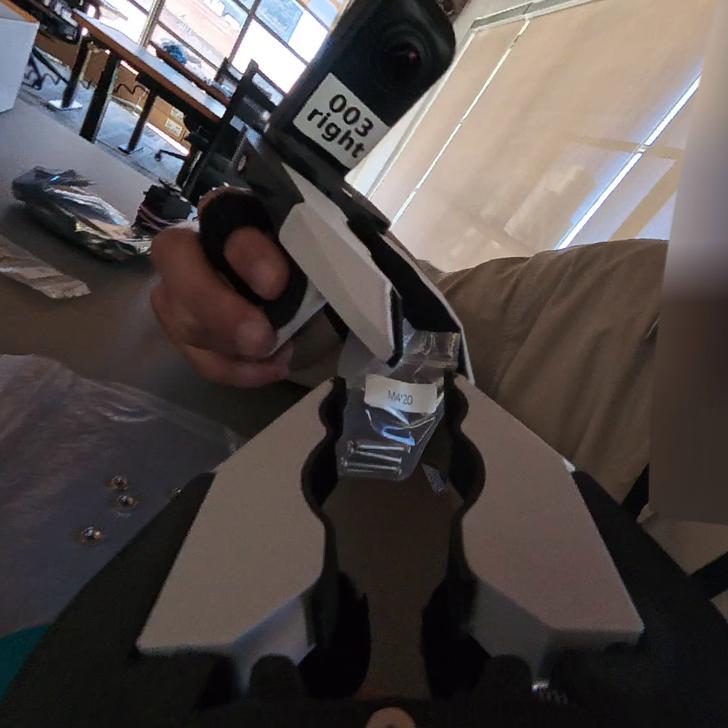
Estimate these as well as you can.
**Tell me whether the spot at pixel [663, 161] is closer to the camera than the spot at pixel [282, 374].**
no

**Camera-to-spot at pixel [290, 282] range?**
about 0.173 m

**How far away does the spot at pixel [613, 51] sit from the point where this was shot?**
about 2.867 m

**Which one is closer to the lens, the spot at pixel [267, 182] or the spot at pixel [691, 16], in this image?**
the spot at pixel [267, 182]

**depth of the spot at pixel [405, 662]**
about 0.203 m

